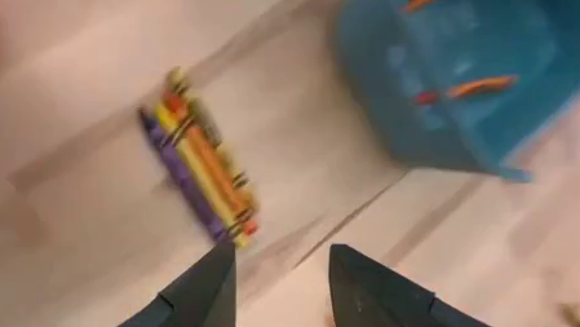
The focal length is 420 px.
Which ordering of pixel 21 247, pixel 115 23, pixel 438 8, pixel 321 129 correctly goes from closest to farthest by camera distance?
1. pixel 21 247
2. pixel 115 23
3. pixel 321 129
4. pixel 438 8

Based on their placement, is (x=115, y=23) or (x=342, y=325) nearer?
(x=342, y=325)

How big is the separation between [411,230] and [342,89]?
4.13 inches

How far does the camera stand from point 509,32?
1.104ft

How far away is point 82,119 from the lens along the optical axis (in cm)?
20.8

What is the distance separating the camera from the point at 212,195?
0.744 feet

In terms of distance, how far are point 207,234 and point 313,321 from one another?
0.085 metres

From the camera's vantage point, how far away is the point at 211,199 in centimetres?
22.7

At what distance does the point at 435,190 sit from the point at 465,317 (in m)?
0.243

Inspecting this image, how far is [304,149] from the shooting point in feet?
0.856

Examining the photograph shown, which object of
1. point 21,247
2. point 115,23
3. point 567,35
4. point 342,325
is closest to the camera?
point 342,325

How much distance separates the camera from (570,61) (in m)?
0.332

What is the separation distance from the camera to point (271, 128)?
0.829 ft

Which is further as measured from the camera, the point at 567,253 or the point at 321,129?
the point at 567,253

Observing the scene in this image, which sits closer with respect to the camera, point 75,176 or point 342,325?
point 342,325

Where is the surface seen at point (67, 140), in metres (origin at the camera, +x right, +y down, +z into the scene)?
(-0.114, -0.012, 0.204)

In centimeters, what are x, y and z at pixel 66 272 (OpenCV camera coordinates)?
(-11.3, 5.5, 19.7)

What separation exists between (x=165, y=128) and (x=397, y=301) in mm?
175

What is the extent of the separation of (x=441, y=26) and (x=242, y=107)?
6.33 inches

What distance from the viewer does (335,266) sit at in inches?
3.95

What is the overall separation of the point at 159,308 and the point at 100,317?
164mm

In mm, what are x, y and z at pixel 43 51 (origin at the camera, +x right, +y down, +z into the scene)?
(-126, -57, 204)

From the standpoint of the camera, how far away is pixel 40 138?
0.652ft
